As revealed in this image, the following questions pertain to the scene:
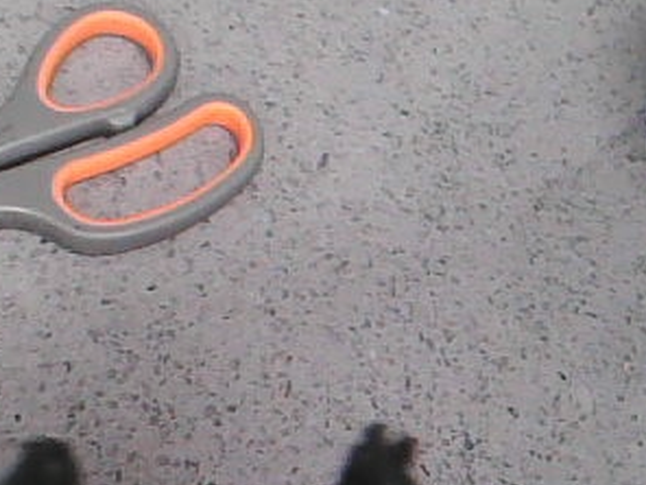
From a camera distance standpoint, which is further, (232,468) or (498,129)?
(498,129)

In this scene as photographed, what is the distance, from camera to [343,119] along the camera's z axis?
1.134ft

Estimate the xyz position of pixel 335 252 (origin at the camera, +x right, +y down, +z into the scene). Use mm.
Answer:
(4, 3, 325)

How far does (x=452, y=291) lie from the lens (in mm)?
331

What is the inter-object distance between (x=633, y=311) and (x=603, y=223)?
30 millimetres

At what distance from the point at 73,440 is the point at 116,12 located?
0.132m

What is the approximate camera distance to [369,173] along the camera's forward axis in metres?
0.340

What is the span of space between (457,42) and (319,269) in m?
0.103

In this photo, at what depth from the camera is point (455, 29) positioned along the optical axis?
0.374 metres

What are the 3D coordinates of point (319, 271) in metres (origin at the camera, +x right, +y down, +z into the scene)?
(-0.001, 0.009, 0.321)

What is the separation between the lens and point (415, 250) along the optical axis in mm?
334

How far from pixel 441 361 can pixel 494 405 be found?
1.9 centimetres

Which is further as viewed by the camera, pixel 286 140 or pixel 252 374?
pixel 286 140

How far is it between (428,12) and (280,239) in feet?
0.348

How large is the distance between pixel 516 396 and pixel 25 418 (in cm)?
14.1

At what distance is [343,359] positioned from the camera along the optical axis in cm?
31.2

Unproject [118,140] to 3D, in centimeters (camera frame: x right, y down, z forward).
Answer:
(-5.9, -2.9, 30.7)

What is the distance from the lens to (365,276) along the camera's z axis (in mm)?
325

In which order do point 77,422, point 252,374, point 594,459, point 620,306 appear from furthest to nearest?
point 620,306 → point 594,459 → point 252,374 → point 77,422

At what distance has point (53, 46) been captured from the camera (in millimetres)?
317

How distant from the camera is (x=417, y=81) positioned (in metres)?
0.360

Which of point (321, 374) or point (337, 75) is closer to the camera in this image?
point (321, 374)

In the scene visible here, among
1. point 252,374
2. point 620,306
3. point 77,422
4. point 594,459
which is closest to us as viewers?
point 77,422
